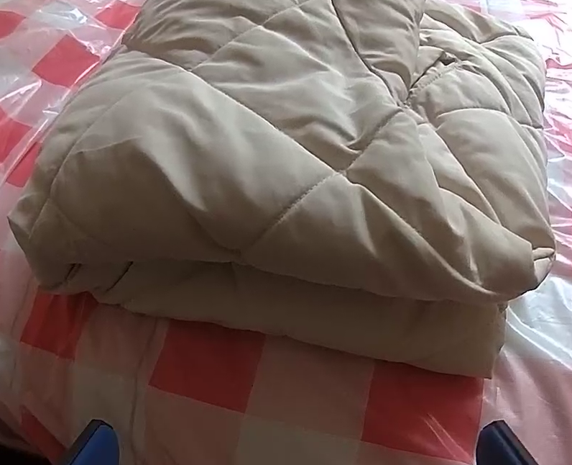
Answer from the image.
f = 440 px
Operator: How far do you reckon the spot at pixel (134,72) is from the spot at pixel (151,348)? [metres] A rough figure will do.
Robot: About 0.15 metres apart.
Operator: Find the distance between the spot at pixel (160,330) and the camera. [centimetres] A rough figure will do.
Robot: I'd estimate 22 centimetres.
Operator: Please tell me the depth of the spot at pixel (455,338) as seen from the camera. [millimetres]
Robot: About 175 millimetres.
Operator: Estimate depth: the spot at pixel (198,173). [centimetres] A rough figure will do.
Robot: The camera is 16 centimetres from the spot at pixel (198,173).
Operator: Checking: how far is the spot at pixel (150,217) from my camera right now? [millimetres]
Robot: Looks like 164 millimetres.
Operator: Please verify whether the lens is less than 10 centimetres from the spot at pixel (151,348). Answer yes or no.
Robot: no
